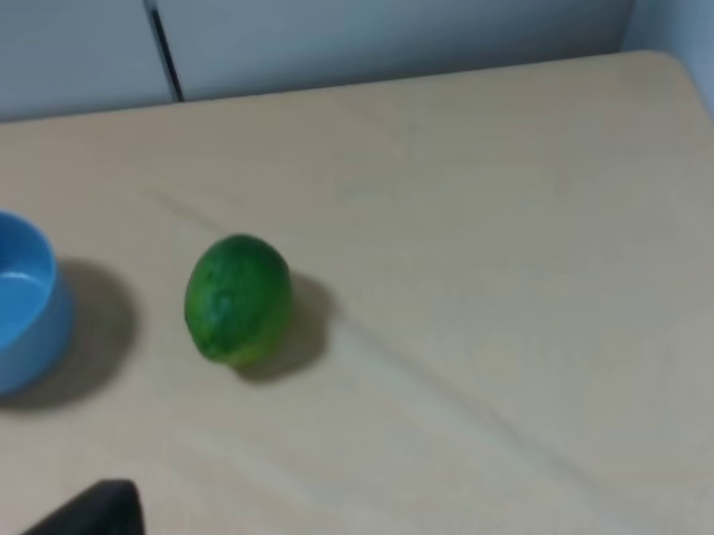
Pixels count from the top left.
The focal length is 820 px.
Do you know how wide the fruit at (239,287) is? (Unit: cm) 6.1 centimeters
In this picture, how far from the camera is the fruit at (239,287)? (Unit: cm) 47.5 centimeters
